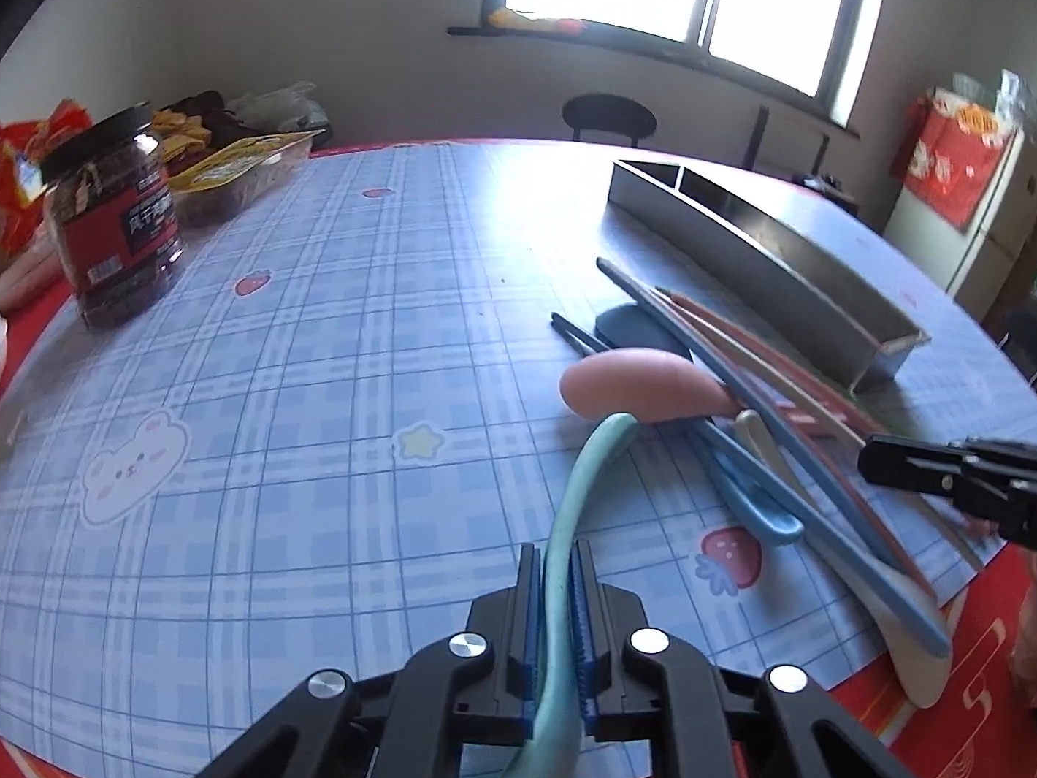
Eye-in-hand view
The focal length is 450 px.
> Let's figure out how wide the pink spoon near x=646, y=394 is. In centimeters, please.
2.9 centimeters.
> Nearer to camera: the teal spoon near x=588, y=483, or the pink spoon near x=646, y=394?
The teal spoon.
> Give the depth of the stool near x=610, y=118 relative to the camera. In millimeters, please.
931 millimeters.
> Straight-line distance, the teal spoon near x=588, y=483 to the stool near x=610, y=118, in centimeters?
118.3 centimeters.
